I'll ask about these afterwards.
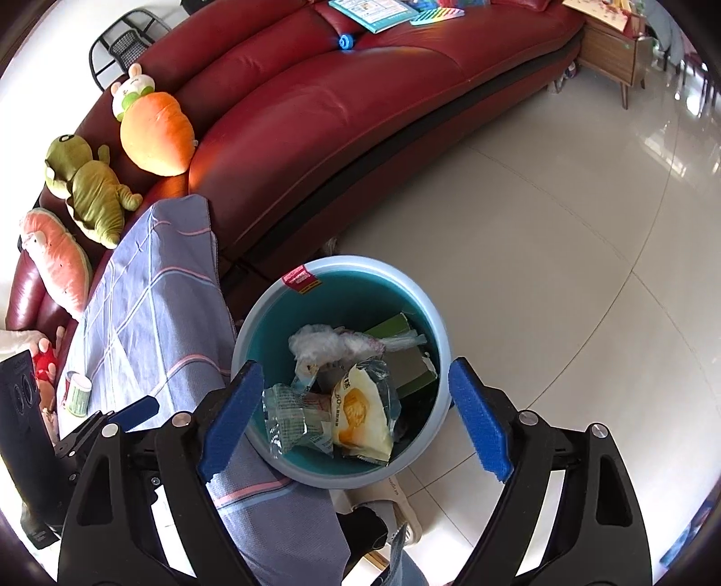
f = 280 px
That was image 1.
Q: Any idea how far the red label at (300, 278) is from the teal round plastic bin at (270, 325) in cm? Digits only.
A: 6.8
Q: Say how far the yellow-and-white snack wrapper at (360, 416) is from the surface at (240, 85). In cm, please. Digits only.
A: 101.3
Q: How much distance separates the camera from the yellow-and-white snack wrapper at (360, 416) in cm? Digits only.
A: 24.5
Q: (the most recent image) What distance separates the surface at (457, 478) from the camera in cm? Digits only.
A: 49.9
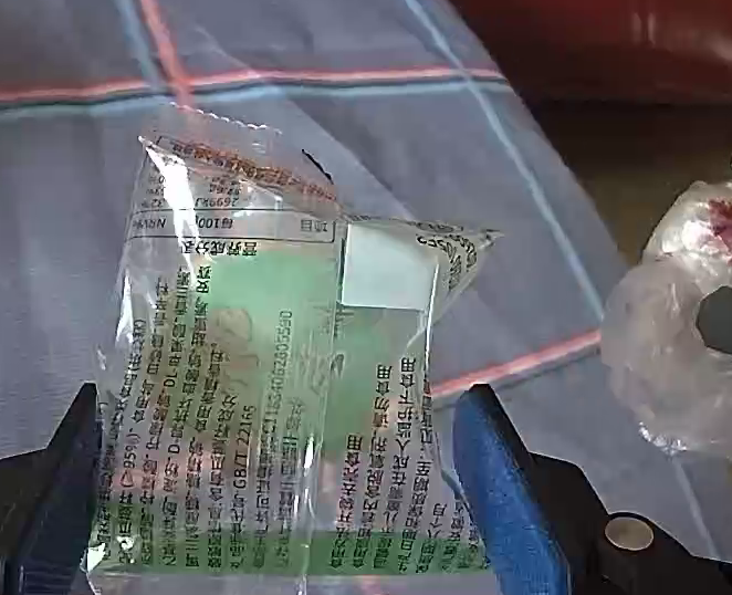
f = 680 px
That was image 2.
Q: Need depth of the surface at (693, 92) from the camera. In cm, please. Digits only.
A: 84.5
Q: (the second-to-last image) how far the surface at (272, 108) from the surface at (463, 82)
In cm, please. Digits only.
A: 46.7
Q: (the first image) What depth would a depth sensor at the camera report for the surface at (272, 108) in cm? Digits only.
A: 52.4
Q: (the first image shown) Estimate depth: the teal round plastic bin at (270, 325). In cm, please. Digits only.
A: 31.6
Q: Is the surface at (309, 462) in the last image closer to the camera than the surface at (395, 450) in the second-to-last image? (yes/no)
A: Yes.
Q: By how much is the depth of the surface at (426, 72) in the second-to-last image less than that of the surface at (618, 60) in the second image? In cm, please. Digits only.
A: 23.7
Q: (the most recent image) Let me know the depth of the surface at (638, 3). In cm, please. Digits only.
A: 71.0
